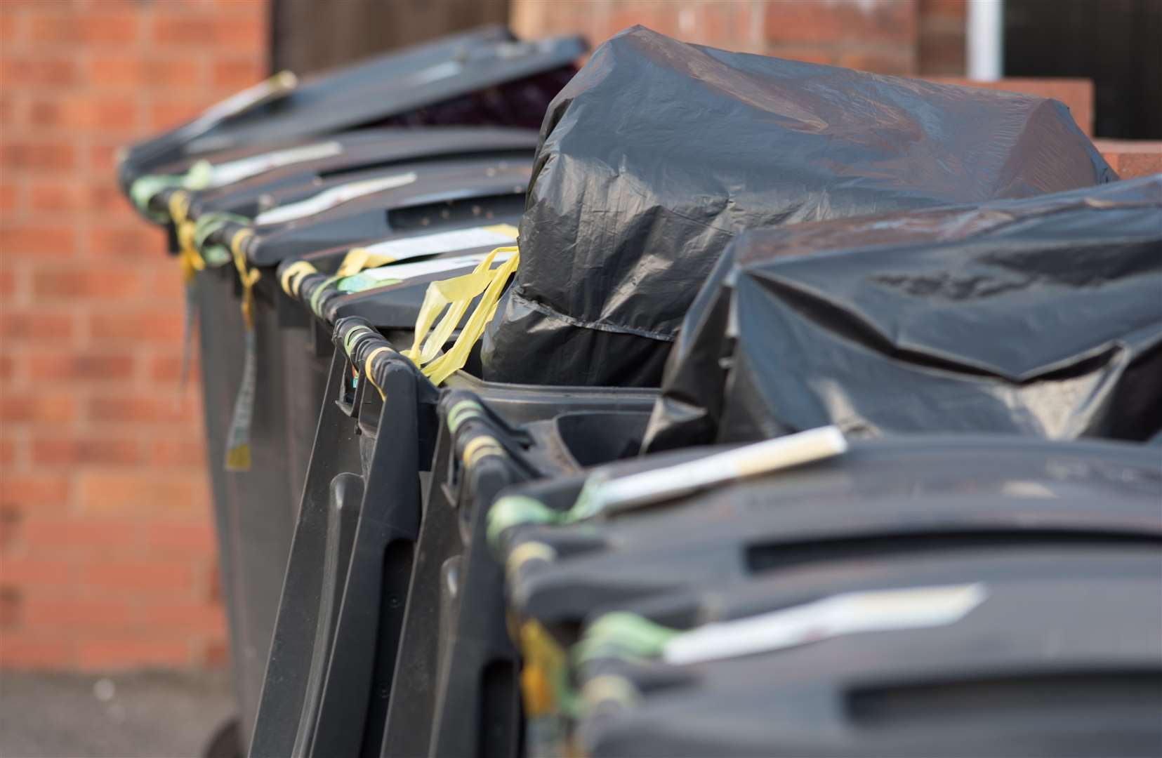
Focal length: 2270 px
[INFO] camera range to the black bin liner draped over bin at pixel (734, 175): 9 ft
